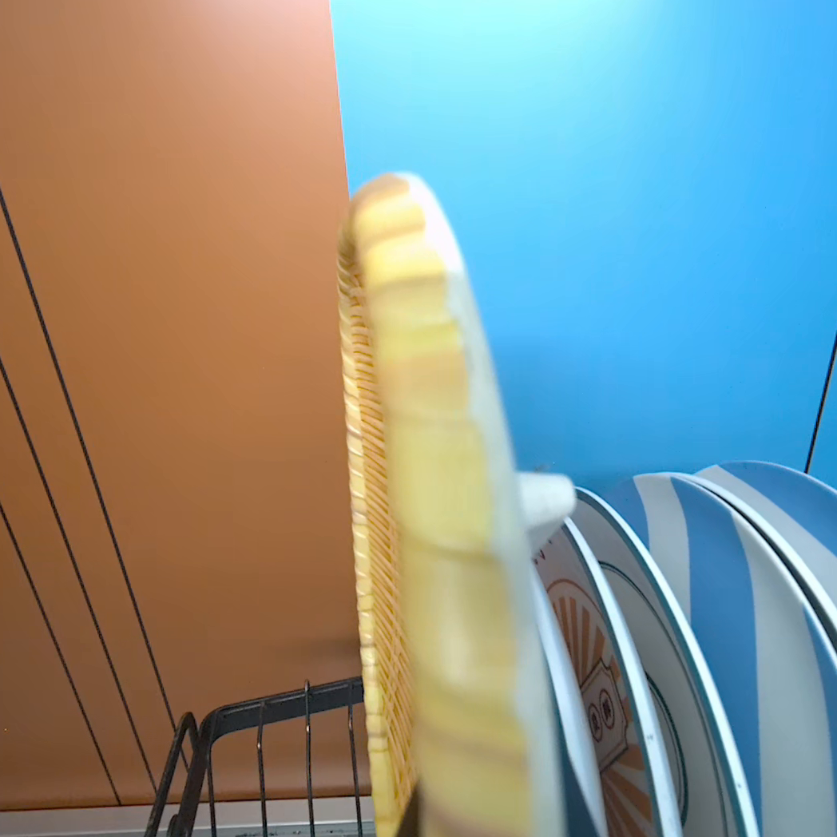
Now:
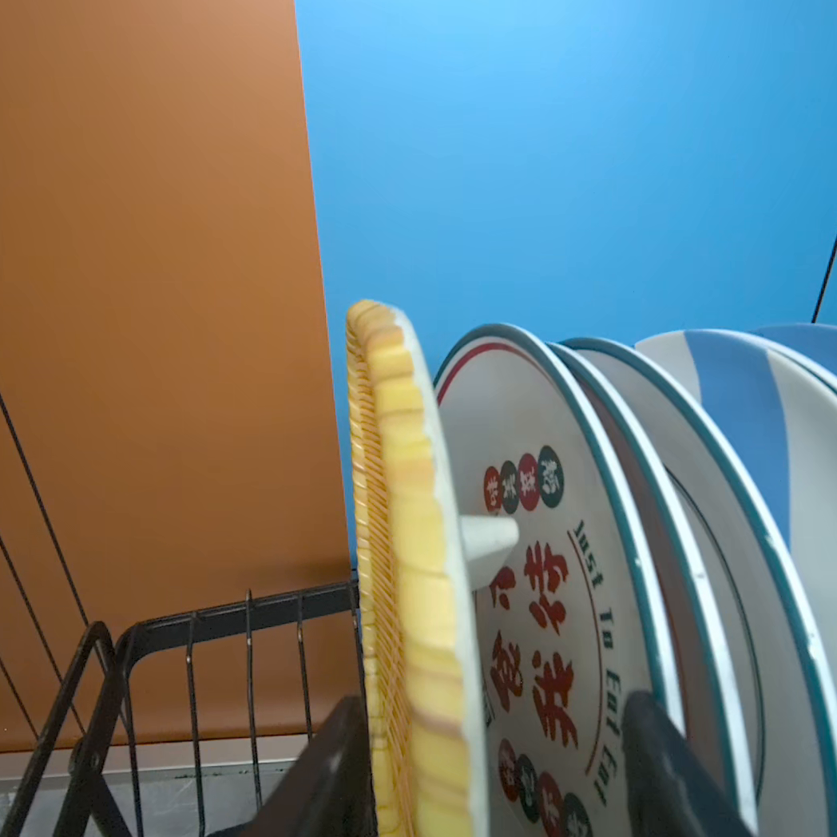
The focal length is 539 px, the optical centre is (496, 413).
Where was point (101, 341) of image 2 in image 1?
[182, 451]
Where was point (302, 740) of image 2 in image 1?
[350, 805]
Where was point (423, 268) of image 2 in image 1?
hidden
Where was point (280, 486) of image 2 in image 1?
[331, 570]
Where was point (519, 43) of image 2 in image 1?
[534, 197]
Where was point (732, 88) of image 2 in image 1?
[726, 219]
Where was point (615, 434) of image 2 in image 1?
[597, 607]
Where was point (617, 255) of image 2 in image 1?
[629, 363]
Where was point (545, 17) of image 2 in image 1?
[556, 175]
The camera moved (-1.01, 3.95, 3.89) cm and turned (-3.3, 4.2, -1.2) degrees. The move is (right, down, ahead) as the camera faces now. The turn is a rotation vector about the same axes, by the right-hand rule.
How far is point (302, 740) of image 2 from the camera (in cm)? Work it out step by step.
In image 1: (350, 805)
Lens distortion: small, but non-square pixels can throw off triangulation
Depth by eye ~ 47.1 cm
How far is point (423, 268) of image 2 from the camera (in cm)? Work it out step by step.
In image 1: hidden, so can't triangulate
Depth by eye ~ 32.5 cm
